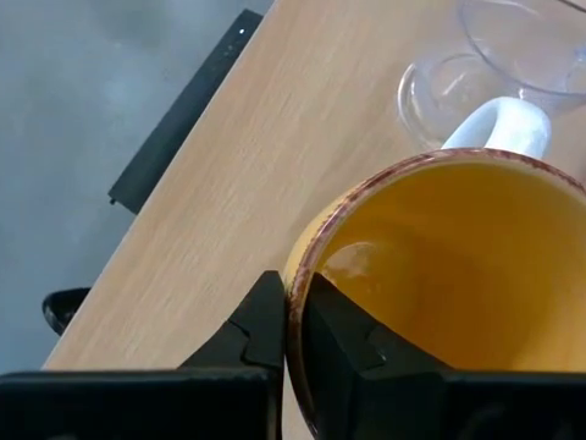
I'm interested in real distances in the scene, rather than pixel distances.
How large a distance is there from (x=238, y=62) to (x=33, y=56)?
1.158m

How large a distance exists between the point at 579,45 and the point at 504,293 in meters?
0.208

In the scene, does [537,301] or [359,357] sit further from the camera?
[537,301]

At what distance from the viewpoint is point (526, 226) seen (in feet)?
0.362

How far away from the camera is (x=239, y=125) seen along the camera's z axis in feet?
0.734

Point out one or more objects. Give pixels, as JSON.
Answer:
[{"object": "orange mug", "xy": [465, 293]}, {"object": "clear glass cup", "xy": [535, 61]}]

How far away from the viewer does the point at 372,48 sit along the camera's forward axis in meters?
0.238

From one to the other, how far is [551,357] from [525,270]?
24mm

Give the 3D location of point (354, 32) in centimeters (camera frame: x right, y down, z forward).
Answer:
(3.6, -11.1, 23.8)

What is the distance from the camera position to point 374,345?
0.067 metres

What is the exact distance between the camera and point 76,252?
39.75 inches

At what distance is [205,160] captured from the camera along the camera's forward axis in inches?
8.65

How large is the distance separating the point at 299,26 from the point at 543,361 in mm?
205

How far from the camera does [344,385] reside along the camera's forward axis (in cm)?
6.6

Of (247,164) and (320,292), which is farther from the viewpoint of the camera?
(247,164)

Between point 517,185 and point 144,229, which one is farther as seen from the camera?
point 144,229

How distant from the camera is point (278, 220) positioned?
0.220m

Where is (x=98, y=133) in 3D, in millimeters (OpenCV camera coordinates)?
(-537, -237, 1047)
